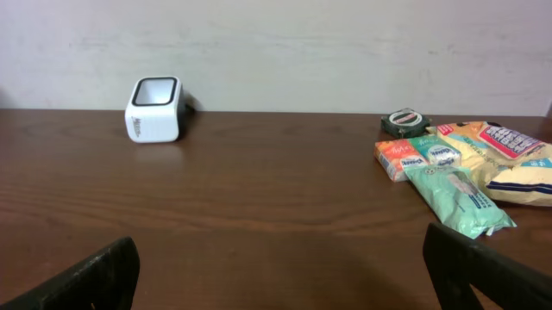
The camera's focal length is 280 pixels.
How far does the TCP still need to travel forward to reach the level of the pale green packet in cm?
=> 17.9
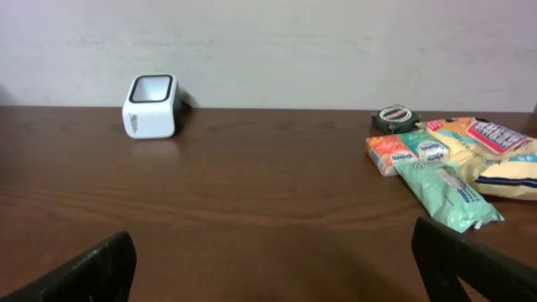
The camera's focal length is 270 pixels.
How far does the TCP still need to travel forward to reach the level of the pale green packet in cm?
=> 17.8
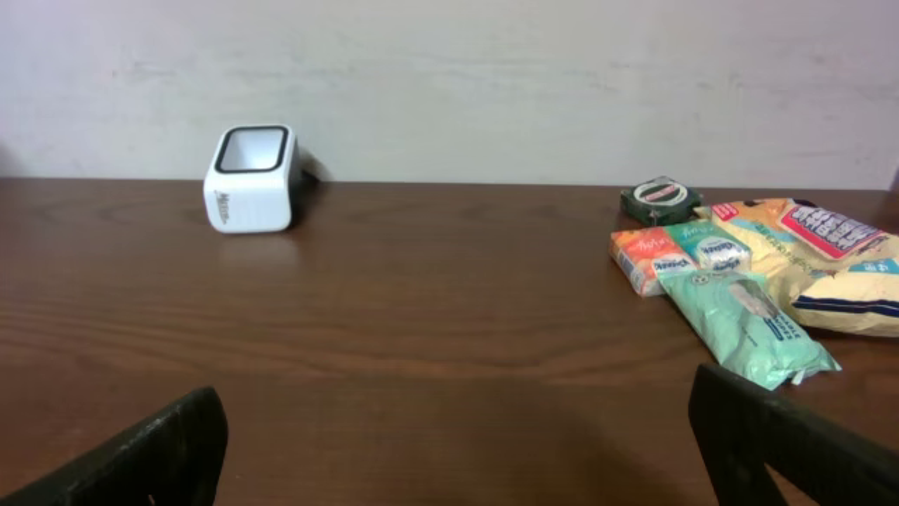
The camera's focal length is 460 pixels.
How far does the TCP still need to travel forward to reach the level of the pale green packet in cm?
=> 17.8
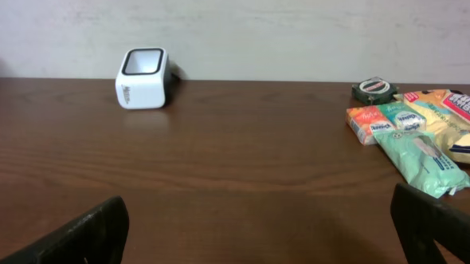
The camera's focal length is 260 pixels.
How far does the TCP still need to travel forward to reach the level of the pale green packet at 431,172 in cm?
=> 17.9
